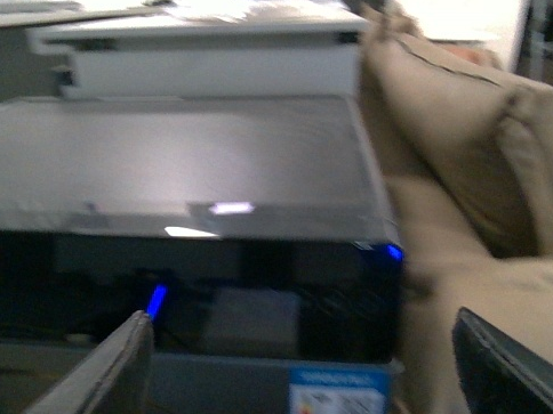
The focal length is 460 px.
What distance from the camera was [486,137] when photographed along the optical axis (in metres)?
0.643

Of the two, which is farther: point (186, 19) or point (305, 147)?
point (186, 19)

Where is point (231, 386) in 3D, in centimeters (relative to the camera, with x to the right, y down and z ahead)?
(-3.2, 12.5, 31.2)

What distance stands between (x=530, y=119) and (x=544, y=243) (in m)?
0.162

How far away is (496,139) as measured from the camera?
0.628m

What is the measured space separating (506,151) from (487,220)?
0.125 metres

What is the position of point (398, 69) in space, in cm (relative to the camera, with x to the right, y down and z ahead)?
(27.6, -31.5, 105.6)

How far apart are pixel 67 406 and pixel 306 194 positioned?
0.311 m

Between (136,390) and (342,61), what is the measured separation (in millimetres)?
730

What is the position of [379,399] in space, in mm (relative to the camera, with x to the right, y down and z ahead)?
(72, 135, 318)

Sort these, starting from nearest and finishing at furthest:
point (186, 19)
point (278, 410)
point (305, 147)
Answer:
1. point (278, 410)
2. point (305, 147)
3. point (186, 19)

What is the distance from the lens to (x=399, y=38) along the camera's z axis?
1168mm

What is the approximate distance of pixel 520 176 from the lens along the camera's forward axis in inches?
23.89

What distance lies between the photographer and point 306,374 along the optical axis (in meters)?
0.309

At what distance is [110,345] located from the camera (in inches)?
3.28

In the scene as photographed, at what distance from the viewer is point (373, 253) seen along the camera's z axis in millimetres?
290

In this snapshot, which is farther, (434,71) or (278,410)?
(434,71)

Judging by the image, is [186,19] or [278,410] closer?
[278,410]

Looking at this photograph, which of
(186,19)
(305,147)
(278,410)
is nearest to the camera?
(278,410)

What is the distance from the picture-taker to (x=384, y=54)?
1.195 metres

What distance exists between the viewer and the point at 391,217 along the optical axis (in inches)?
12.95
